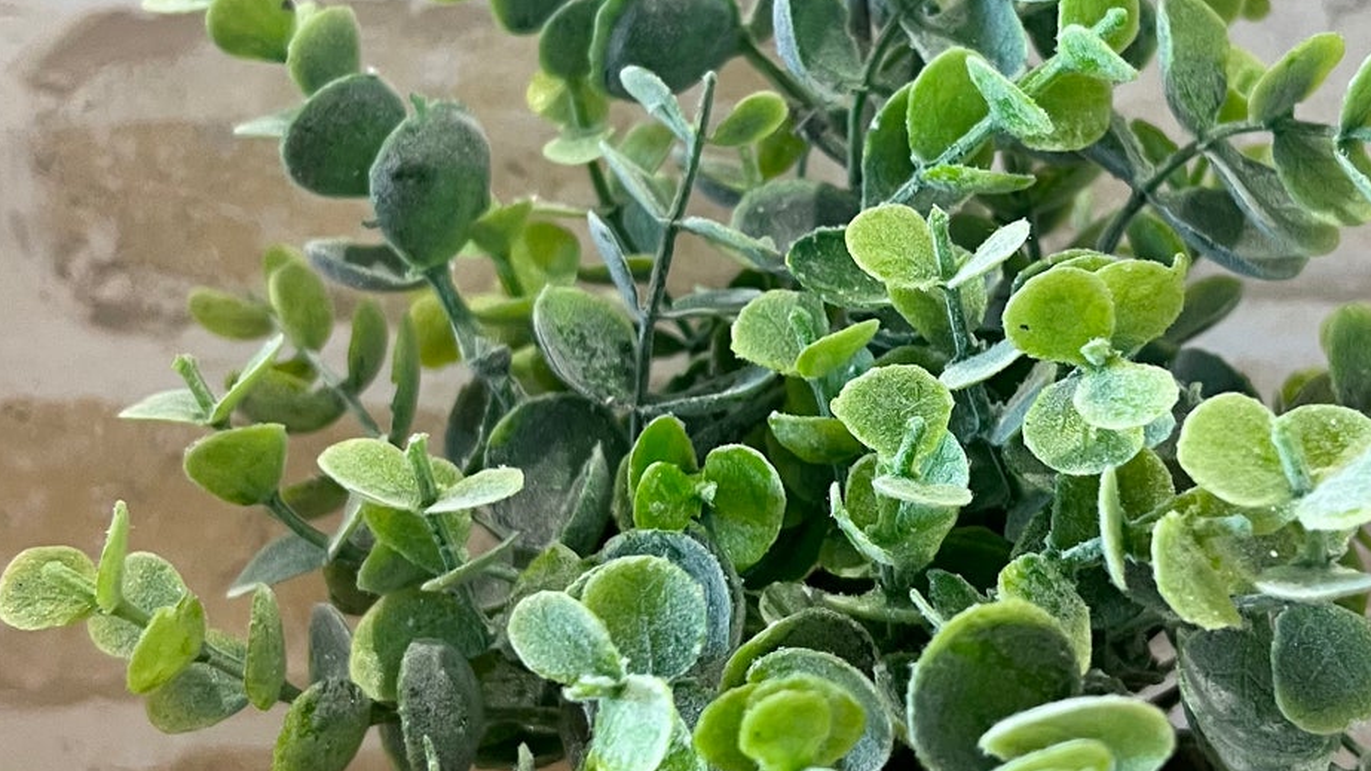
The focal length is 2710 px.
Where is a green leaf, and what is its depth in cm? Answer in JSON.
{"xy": [984, 682], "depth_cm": 33.4}
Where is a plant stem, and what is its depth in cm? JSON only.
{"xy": [666, 259], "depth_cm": 39.4}
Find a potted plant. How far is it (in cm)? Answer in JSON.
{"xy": [872, 508], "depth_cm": 36.1}
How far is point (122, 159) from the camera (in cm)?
54.5
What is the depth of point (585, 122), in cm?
44.0
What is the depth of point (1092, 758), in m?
0.30
